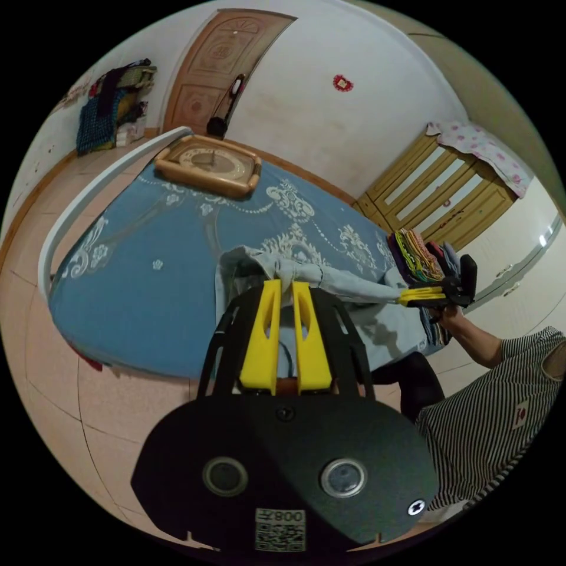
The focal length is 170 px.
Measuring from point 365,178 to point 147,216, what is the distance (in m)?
3.58

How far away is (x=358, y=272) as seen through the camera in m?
0.78

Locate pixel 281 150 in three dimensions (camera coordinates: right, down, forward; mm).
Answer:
(-51, -2266, 2199)

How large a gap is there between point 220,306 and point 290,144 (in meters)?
2.96

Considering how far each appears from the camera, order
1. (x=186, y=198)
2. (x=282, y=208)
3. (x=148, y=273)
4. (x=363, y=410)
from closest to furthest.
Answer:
(x=363, y=410) → (x=148, y=273) → (x=186, y=198) → (x=282, y=208)

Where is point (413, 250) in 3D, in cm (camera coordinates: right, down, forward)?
(100.2, -28.2, 103.6)

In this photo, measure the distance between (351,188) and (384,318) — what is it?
3185 mm

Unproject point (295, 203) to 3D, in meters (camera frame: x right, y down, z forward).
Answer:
(0.054, -0.427, 0.784)

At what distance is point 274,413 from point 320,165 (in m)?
3.34

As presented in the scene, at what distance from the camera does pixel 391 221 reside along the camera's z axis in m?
2.33

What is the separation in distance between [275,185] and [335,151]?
8.110 feet

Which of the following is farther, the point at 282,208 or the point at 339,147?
the point at 339,147

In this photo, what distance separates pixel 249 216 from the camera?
0.58 m

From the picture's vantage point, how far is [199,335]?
0.33 m

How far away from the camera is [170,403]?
1.978ft

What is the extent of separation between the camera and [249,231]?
54.3cm

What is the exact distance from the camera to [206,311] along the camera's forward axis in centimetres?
35.5

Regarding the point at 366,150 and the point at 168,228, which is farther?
the point at 366,150

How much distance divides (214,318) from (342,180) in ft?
11.24

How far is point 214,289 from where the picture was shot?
39.0cm

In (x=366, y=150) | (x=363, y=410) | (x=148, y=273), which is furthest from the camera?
(x=366, y=150)

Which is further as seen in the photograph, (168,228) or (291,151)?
(291,151)

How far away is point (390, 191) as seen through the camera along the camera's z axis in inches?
92.15
